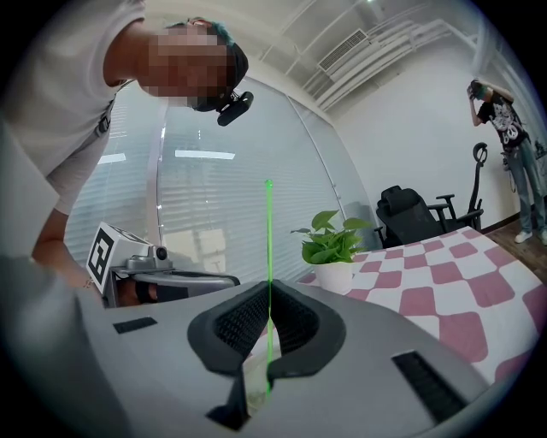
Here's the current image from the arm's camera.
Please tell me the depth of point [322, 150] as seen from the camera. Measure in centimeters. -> roughly 108.1 cm
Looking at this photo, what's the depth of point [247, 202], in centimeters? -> roughly 49.3 cm
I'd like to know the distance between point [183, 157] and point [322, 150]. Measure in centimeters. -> roughly 111.5 cm
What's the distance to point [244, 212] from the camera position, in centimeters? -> roughly 47.4 cm
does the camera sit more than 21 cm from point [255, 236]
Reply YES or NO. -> YES
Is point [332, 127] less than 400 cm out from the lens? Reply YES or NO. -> YES
